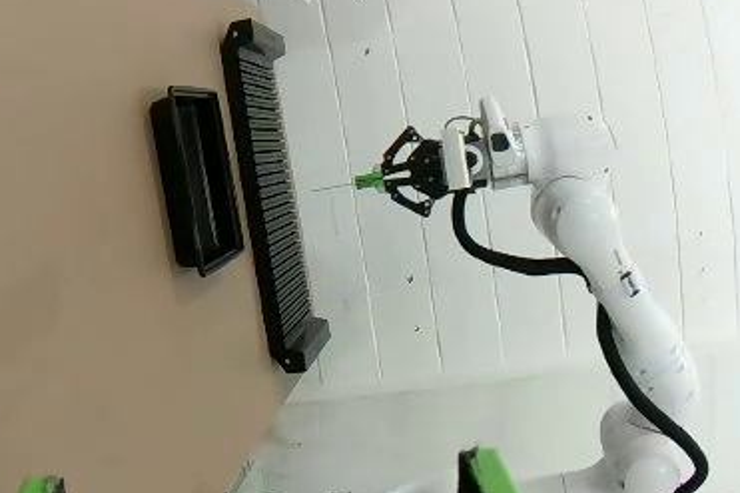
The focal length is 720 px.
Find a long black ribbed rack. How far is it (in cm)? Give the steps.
Pixel: (298, 334)
Endpoints: (247, 21), (302, 370)
Apparent size = √((302 - 247)² + (370 - 21)²) = 353 px
Physical size ≈ 47.1 cm
Depth = focal length · physical size / apparent size = 720 · 47.1 / 353 = 96.1 cm
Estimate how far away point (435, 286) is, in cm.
211.5
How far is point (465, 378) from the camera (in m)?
2.129
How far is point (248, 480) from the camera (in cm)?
117.7
